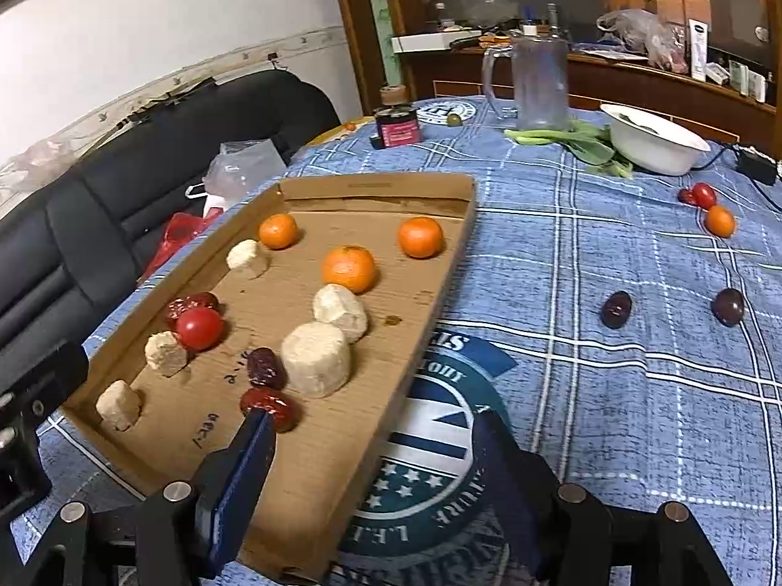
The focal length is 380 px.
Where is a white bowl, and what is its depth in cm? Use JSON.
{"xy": [646, 139], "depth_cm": 30.9}
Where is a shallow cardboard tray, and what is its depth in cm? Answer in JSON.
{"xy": [323, 468], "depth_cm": 17.2}
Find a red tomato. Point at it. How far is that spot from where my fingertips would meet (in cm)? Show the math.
Where the fingertips would meet: pixel (374, 421), depth ~ 12.9 cm
Red tomato: pixel (198, 325), depth ~ 23.7 cm
Ahead = object depth - fingertip depth = 23.7 - 12.9 = 10.8 cm
Right of the fingertips ~ -11.6 cm
Down from the fingertips ~ -3.0 cm
Total distance = sqrt(ahead**2 + right**2 + down**2) = sqrt(10.8**2 + (-11.6)**2 + (-3.0)**2) = 16.1 cm
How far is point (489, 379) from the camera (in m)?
0.196
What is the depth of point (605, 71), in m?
0.683
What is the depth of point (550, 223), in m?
0.294
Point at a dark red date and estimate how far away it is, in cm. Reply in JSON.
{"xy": [289, 418], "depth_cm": 18.4}
